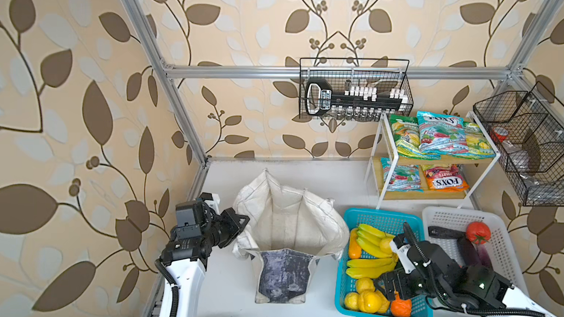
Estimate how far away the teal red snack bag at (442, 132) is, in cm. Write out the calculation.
Actual span ~ 13.6 cm
Opposite edges: (419, 132), (465, 132)
Span in the image = 465 - 419 = 46 px
Focal length ~ 270 px
Depth = focal length * actual span / span in the image = 270 * 13.6 / 46 = 79.8 cm
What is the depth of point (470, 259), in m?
0.88
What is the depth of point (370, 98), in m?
0.84
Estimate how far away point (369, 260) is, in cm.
88.5
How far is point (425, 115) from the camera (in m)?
0.83
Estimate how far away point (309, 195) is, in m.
0.80
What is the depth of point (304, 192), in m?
0.79
